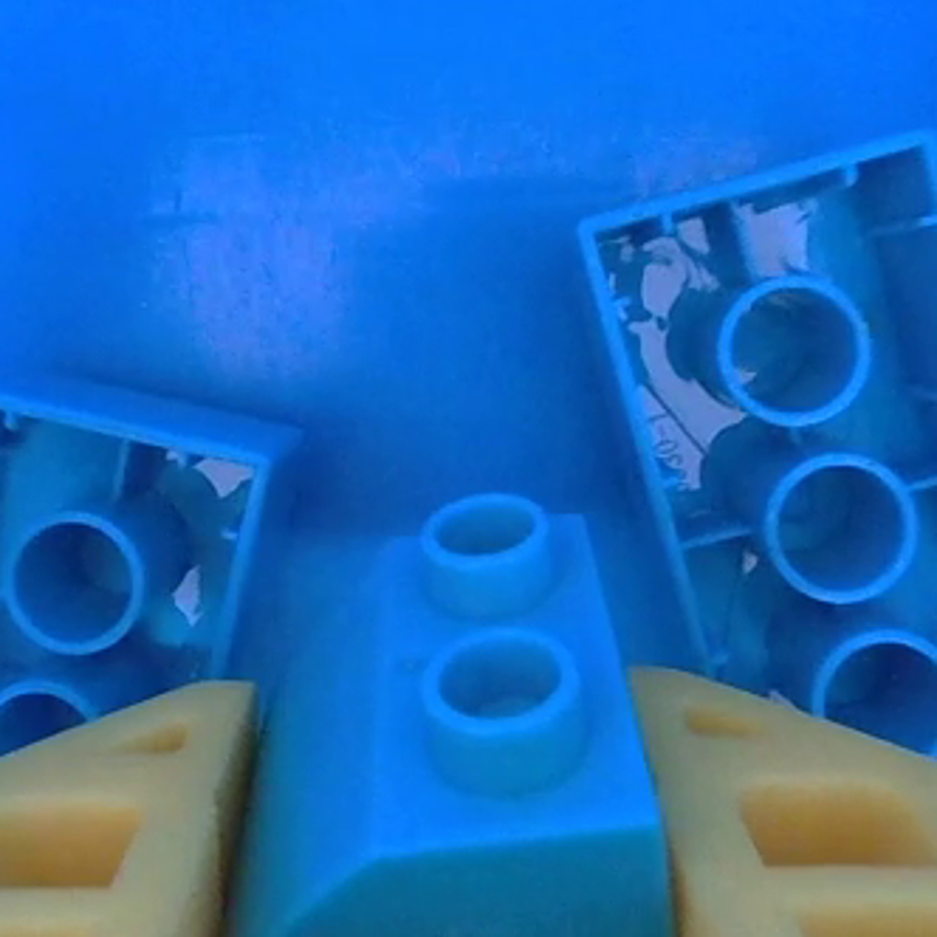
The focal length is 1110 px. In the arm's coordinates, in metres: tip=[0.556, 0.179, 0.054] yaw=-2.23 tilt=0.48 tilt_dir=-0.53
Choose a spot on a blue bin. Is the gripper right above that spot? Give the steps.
Blue bin: at (362, 57)
Spot straight below the gripper: (434, 728)
Offset right in the image ≈ -0.009 m
Offset up in the image ≈ 0.067 m
Image right, in the arm's axes = (cos(yaw), sin(yaw)) = (cos(-2.23), sin(-2.23)) = (-0.612, -0.790)
Image up, in the arm's axes = (-sin(yaw), cos(yaw)) = (0.790, -0.612)
Move = offset right * image right + offset up * image up = -0.009 * (-0.612, -0.790) + 0.067 * (0.790, -0.612) = (0.058, -0.034) m
New position = tip + move = (0.556, 0.179) + (0.058, -0.034) = (0.614, 0.145) m
Distance to move = sqrt(0.058^2 + (-0.034)^2) = 0.067 m
Lined up (within 0.02 m)? 0.067 >= 0.02, so no
